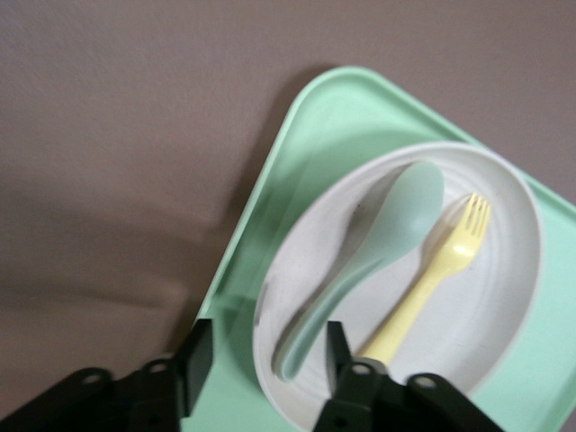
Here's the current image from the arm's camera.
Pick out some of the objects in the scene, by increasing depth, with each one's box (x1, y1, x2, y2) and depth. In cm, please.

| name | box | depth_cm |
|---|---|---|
| green spoon | [273, 161, 444, 382] | 17.9 |
| light green tray | [183, 67, 576, 432] | 18.3 |
| yellow fork | [360, 194, 490, 364] | 21.3 |
| white plate | [253, 142, 541, 430] | 24.8 |

